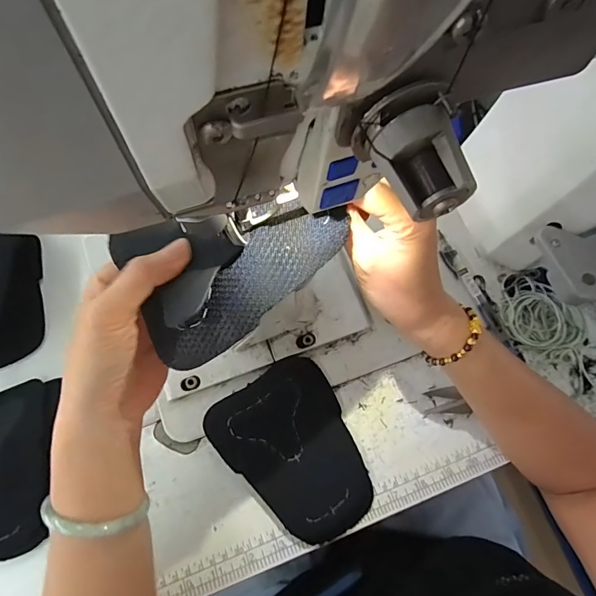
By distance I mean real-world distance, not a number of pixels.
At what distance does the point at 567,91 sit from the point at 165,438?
41.9 centimetres

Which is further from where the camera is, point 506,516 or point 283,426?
point 506,516

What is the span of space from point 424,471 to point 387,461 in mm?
32

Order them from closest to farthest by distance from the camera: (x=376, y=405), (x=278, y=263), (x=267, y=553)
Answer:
(x=278, y=263), (x=267, y=553), (x=376, y=405)

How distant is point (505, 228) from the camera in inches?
15.96

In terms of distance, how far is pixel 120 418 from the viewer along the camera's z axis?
0.824ft

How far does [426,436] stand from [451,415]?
31mm

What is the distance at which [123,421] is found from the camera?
25.5cm

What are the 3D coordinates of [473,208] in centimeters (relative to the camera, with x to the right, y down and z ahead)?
(17.7, -9.0, 42.9)

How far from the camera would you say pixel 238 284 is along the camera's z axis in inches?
9.44

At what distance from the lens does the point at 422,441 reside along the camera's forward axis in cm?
38.1

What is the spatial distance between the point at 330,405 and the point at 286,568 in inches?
9.31

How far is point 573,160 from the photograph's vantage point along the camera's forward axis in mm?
323

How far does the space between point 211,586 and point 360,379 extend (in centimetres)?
20.8

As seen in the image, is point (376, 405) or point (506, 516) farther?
point (506, 516)

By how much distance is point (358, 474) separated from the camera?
36.7cm

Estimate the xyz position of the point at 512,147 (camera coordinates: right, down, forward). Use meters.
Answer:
(0.185, -0.129, 0.367)

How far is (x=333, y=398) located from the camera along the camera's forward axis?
0.393 meters

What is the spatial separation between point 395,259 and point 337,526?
22.7 cm

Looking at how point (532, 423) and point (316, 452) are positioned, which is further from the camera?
point (316, 452)

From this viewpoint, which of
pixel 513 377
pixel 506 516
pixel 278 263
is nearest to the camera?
pixel 278 263

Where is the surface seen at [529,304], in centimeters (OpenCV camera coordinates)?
(22.8, 0.6, 42.1)

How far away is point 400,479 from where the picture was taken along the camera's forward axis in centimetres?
36.8
